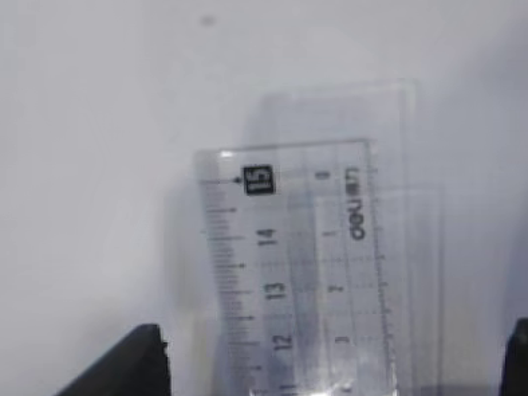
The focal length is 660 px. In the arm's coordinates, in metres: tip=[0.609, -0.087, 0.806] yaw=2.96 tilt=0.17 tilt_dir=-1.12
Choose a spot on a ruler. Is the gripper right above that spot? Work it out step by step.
Ruler: at (308, 309)
Spot straight below the gripper: (330, 340)
Offset right in the image ≈ -0.003 m
Offset up in the image ≈ 0.010 m
Image right, in the arm's axes = (cos(yaw), sin(yaw)) = (cos(2.96), sin(2.96)) = (-0.984, 0.181)
Image up, in the arm's axes = (-sin(yaw), cos(yaw)) = (-0.181, -0.984)
Move = offset right * image right + offset up * image up = -0.003 * (-0.984, 0.181) + 0.010 * (-0.181, -0.984) = (0.001, -0.010) m
Goal = tip + move = (0.609, -0.087) + (0.001, -0.010) = (0.610, -0.097) m
Distance to move = sqrt(0.001^2 + (-0.010)^2) = 0.010 m
Lined up (within 0.02 m)? 0.010 < 0.02, so yes
